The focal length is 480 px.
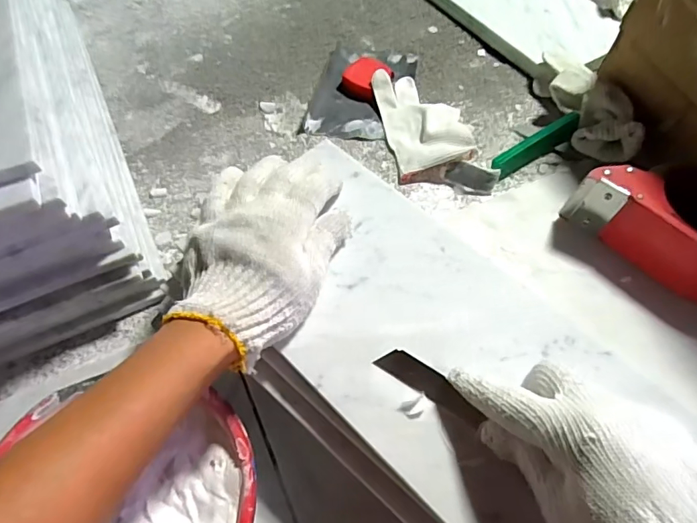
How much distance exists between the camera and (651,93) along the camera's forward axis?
48.8 centimetres

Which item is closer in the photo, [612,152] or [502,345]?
[502,345]

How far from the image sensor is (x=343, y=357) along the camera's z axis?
1.005 feet

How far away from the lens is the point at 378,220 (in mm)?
364

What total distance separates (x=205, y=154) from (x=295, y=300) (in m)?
0.291

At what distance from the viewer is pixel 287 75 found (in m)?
0.596

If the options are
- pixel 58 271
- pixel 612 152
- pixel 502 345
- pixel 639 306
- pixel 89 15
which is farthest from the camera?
pixel 89 15

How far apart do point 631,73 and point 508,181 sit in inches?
6.72

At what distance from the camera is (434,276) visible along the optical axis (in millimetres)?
337

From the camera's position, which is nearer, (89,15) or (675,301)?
(675,301)

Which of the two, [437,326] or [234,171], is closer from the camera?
[437,326]

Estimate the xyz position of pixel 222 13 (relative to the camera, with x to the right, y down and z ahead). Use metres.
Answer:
(-0.173, -0.342, 0.667)

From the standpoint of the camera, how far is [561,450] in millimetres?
225

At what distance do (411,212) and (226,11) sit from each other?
1.586 ft

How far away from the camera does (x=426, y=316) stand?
0.321m

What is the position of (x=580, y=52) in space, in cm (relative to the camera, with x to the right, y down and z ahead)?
(28.0, -25.2, 58.3)

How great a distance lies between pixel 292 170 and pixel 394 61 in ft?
1.083

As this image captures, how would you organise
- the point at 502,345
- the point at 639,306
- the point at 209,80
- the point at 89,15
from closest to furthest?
the point at 502,345 < the point at 639,306 < the point at 209,80 < the point at 89,15

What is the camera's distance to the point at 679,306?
1.391 feet

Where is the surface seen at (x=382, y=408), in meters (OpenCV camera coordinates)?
(0.020, 0.088, 0.290)

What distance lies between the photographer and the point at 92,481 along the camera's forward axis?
19.3 cm

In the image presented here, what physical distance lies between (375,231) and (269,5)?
48.1 centimetres

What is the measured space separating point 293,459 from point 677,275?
13.93 inches
